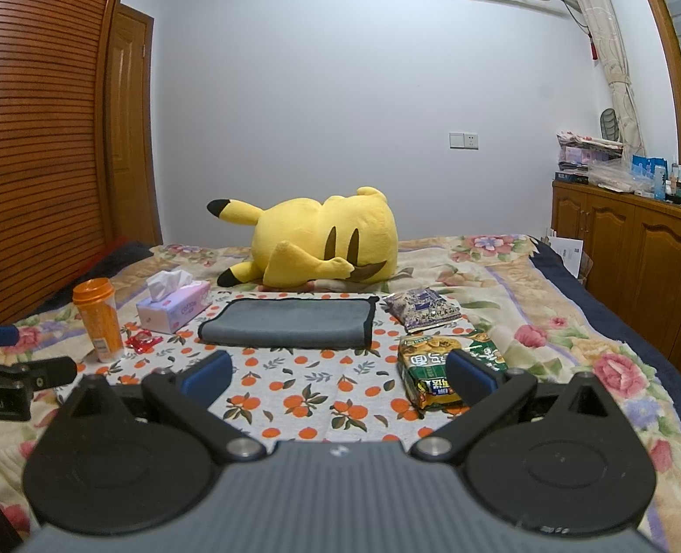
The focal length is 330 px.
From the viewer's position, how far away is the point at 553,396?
0.076 metres

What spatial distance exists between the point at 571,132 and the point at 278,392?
2167mm

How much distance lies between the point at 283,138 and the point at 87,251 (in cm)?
128.3

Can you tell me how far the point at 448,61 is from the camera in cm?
150.9

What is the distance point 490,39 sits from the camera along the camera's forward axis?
1414 millimetres

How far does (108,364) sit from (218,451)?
0.561 metres

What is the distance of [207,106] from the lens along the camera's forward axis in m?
1.740

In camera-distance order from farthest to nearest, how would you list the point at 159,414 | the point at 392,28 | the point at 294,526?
the point at 392,28
the point at 159,414
the point at 294,526

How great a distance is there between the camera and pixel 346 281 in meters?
0.836

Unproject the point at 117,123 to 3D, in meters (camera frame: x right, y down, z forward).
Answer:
(-1.359, -0.938, 1.463)

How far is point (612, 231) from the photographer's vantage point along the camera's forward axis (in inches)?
42.35

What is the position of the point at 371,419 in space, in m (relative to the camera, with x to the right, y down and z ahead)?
(0.036, 0.167, 0.352)

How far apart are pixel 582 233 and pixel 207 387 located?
72.86 inches

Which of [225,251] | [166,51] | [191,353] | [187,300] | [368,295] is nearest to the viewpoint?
[191,353]

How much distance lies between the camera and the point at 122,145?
153.9 centimetres

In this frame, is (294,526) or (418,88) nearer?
(294,526)

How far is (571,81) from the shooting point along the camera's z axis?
54.55 inches

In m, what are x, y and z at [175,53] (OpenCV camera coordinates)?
(-1.141, -1.547, 1.623)

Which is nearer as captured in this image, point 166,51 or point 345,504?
point 345,504

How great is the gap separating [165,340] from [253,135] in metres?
1.593

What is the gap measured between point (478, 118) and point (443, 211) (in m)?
0.608

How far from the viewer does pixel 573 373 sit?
40.8 centimetres

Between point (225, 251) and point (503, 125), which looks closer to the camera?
point (225, 251)
